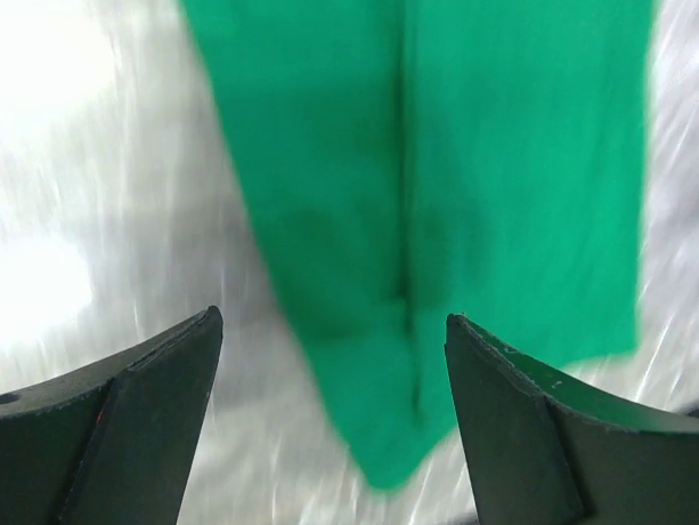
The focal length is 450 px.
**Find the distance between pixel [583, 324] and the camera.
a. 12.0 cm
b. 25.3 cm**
b

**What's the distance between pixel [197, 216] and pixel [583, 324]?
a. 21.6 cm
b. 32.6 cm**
a

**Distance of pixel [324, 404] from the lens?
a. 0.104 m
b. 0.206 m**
b

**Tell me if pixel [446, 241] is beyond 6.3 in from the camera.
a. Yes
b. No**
a

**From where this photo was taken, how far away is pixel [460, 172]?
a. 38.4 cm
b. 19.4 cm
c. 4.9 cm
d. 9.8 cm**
b

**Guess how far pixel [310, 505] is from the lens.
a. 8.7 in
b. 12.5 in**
a

